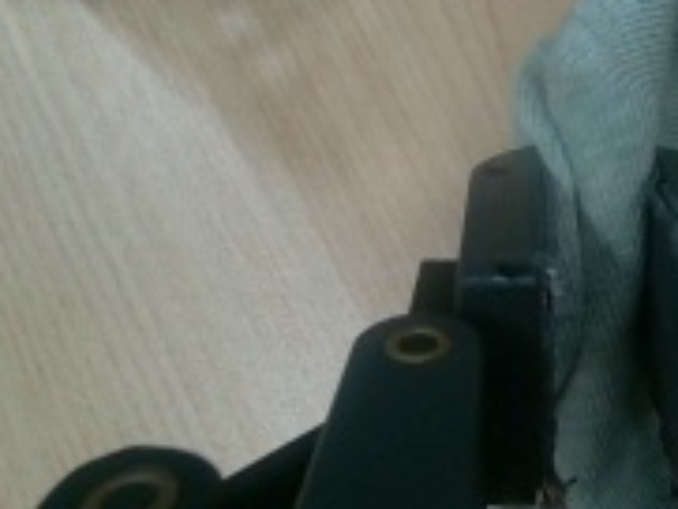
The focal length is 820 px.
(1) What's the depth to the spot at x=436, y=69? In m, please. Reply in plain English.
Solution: From the lens, the spot at x=436, y=69 is about 0.128m away.
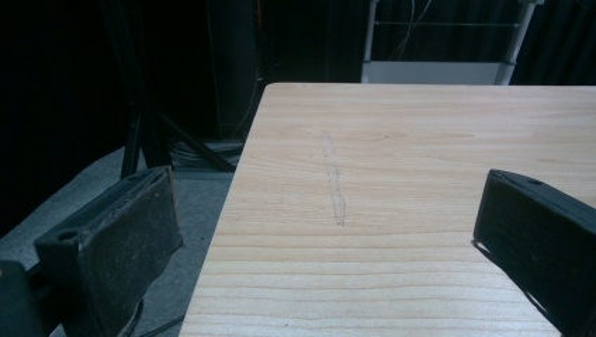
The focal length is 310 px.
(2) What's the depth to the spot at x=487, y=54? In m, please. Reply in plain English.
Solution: From the lens, the spot at x=487, y=54 is about 1.209m away.
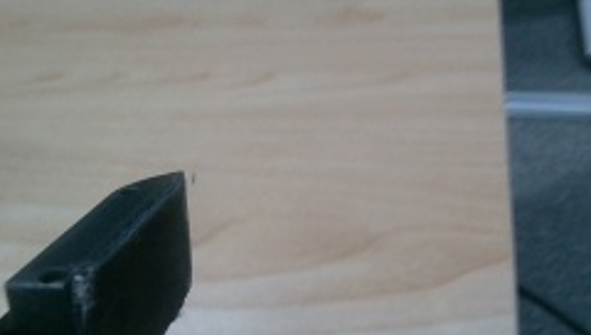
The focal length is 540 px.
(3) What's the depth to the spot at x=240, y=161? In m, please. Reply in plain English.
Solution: From the lens, the spot at x=240, y=161 is about 0.208m away.
